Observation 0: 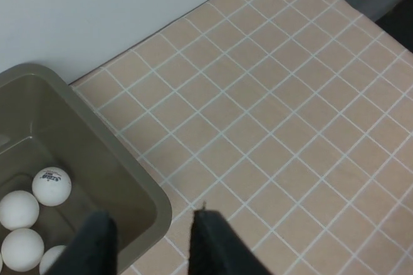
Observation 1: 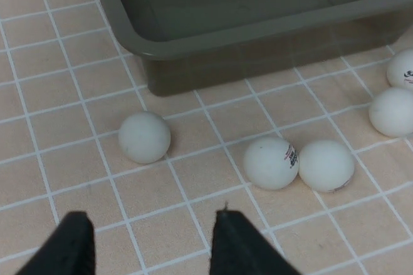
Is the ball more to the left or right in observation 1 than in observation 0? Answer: Right
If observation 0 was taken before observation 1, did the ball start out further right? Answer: No
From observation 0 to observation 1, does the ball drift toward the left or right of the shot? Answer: Right
